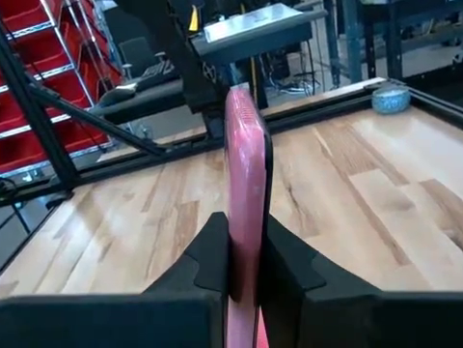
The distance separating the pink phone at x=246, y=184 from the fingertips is 43 millimetres.
